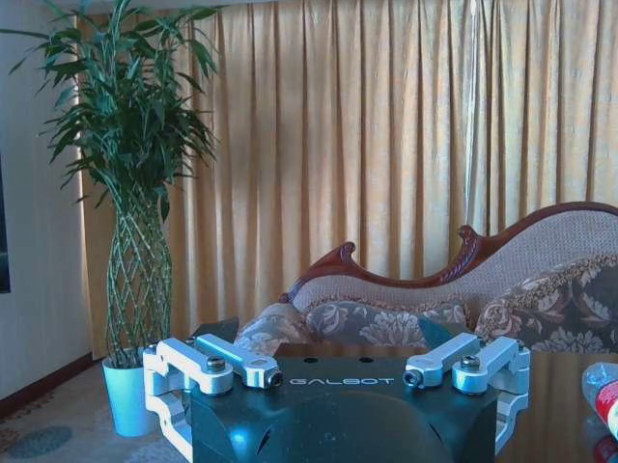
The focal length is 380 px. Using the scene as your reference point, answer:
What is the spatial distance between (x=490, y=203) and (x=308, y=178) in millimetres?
1118

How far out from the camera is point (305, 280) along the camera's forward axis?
188.6 centimetres

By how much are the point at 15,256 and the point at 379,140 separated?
216.9cm

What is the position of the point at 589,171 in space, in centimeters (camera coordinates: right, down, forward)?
(165.2, -38.9, 224.2)

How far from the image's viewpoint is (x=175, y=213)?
2502mm

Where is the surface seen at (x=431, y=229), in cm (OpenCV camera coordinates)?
(73.4, -4.6, 232.9)

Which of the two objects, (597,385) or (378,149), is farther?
(378,149)

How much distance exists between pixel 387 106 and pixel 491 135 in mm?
646

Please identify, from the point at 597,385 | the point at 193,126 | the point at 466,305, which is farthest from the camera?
the point at 193,126

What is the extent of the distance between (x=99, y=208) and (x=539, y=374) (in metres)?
2.650

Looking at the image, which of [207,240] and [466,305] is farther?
[207,240]

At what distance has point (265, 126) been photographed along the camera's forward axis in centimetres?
241.7

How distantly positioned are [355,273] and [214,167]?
1.216 metres

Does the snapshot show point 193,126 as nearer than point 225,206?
Yes

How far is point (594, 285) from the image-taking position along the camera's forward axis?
1477 millimetres

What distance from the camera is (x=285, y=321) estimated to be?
5.163 feet

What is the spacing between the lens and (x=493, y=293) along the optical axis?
1.701 m

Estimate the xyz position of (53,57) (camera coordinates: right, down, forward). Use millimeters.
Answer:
(-1310, -913, 1919)

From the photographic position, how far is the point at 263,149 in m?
2.429

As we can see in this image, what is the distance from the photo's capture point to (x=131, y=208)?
1.793 m

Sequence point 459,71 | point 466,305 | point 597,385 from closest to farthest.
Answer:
1. point 597,385
2. point 466,305
3. point 459,71

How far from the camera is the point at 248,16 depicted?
2.378 metres

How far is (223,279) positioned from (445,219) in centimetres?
144.9
